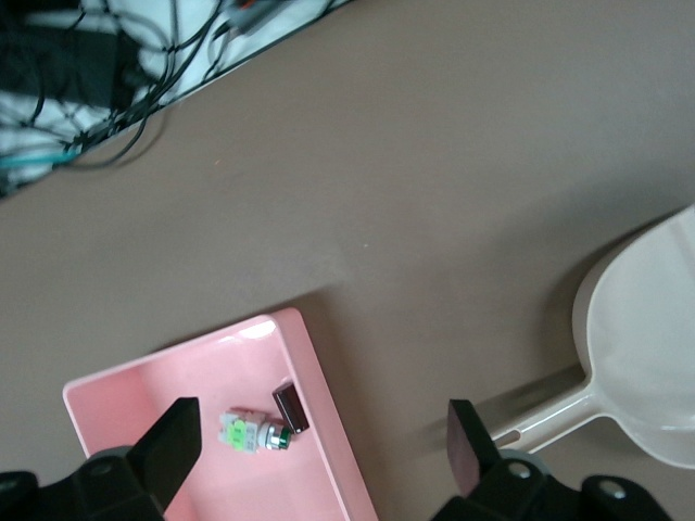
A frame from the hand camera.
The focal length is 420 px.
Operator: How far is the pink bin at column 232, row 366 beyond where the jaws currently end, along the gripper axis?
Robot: 12.9 inches
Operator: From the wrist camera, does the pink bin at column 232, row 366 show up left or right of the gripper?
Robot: Left
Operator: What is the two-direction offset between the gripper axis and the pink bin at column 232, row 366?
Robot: Left 5.1 inches; down 3.4 inches
